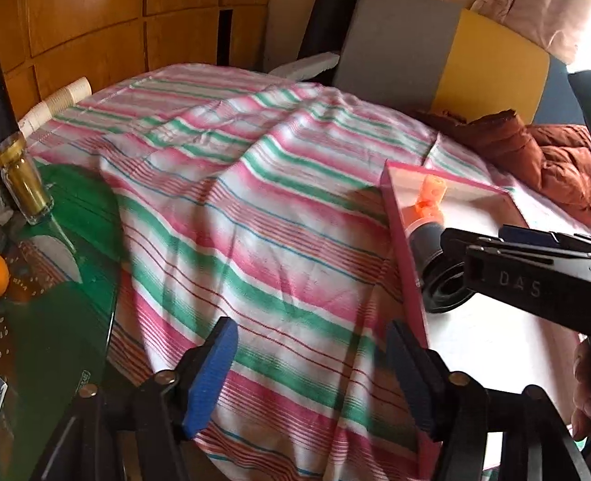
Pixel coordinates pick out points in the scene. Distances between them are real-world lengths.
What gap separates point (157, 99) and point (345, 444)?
1.890 feet

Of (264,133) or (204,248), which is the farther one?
(264,133)

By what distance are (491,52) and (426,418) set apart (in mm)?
1090

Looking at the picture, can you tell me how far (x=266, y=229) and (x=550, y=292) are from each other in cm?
21.6

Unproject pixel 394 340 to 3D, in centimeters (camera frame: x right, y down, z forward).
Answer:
(3.9, 3.9, 10.1)

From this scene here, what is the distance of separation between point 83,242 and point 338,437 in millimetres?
265

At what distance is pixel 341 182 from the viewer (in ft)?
1.002

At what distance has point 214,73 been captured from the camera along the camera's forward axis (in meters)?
0.547

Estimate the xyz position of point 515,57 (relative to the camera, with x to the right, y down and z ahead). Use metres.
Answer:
(0.742, -0.640, 0.585)

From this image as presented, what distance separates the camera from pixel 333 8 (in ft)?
2.672

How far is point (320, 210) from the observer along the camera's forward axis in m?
0.271

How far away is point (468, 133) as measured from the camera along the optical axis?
40.8cm

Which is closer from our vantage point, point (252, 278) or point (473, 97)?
point (252, 278)

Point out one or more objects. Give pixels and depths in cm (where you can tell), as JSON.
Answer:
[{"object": "green glass table", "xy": [61, 338]}, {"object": "bottle", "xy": [20, 175]}, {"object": "cap", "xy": [437, 275], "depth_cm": 17.2}]

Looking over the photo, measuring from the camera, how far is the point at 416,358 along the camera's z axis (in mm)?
84

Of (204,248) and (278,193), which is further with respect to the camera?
(278,193)

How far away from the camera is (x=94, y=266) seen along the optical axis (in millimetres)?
199

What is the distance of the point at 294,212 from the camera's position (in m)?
0.266
